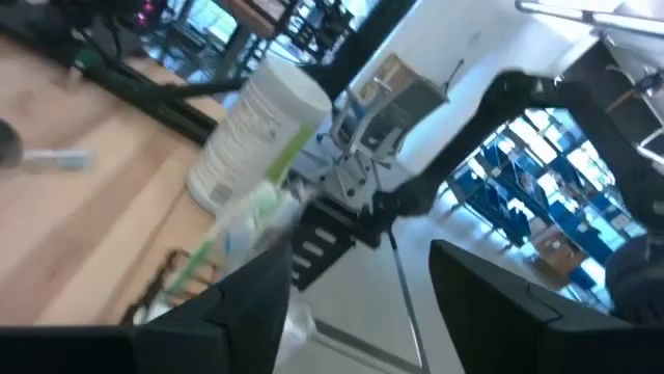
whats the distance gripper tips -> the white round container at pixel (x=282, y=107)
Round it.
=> 31 cm.
